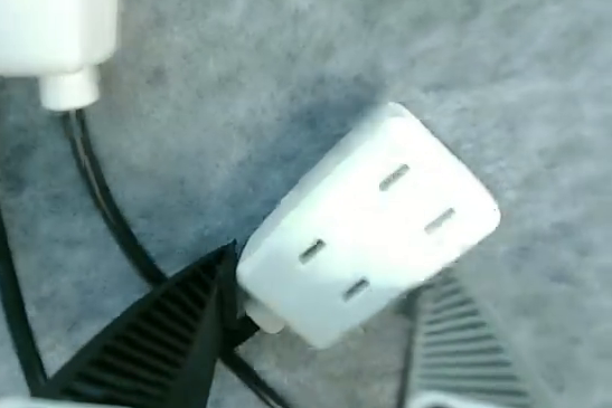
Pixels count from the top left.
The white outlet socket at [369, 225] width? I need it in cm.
3.0 centimeters
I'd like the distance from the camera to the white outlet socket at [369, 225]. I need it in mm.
96 millimeters
